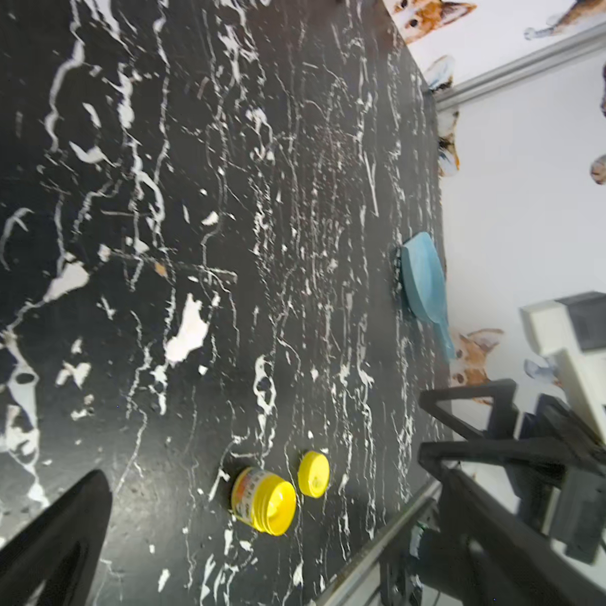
If I nudge the gripper to the left, will it move away from the tiny round yellow lid?
(A) No
(B) Yes
(B)
If the gripper has to reach the paint jar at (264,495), which way should it move vertically in the image, up or down?
(A) up
(B) down
(B)
